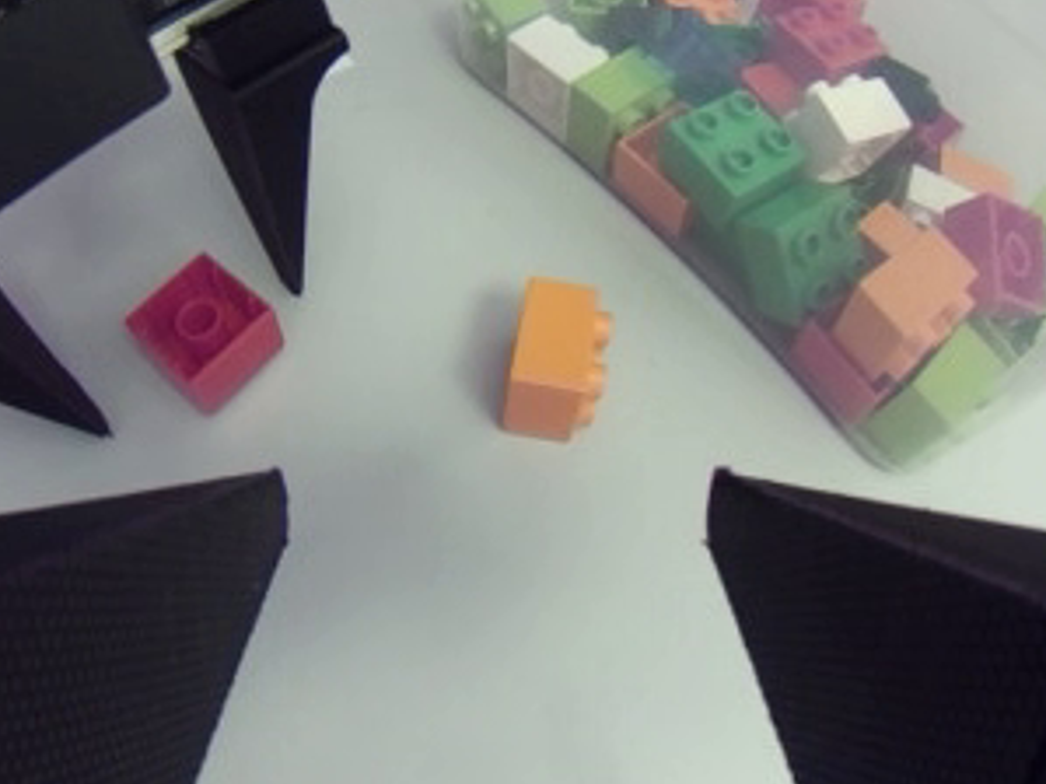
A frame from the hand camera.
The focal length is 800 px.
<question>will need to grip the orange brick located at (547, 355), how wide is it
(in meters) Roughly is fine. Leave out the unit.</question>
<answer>0.02</answer>
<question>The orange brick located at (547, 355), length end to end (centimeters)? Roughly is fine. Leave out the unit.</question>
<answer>4</answer>
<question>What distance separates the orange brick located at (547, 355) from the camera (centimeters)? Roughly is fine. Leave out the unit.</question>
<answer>20</answer>
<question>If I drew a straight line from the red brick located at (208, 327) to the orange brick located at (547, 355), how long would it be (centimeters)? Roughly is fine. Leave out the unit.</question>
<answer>10</answer>
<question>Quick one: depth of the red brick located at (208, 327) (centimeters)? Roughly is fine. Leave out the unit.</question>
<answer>21</answer>
